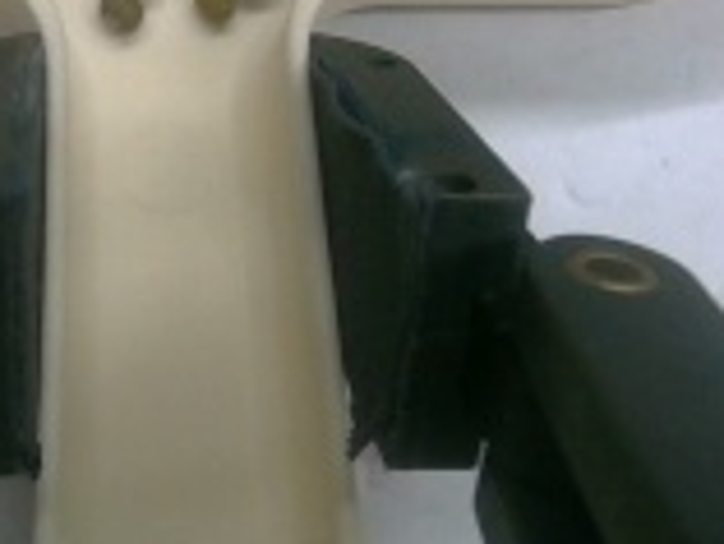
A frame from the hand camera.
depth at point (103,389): 10 cm.
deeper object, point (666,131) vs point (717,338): Point (666,131).
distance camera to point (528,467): 7 cm.
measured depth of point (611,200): 13 cm.
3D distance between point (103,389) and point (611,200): 6 cm.
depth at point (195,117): 11 cm.
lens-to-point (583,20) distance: 13 cm.
